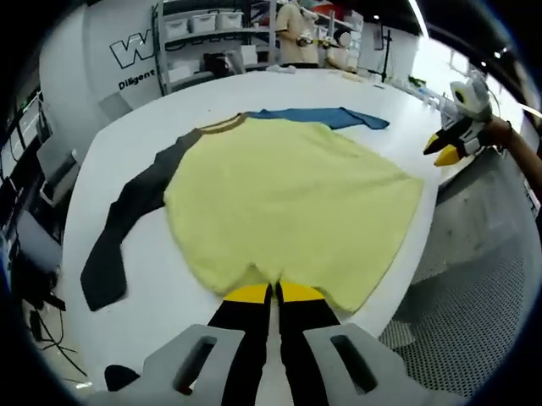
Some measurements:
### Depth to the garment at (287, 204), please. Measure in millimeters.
Roughly 224 millimeters.

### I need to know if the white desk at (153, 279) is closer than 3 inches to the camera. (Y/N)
N

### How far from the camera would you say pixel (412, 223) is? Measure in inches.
It's 8.0 inches away.

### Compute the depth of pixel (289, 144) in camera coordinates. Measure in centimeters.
I'd estimate 31.7 centimeters.

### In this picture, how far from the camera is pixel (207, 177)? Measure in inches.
I'd estimate 10.0 inches.

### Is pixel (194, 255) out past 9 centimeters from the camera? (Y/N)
Y

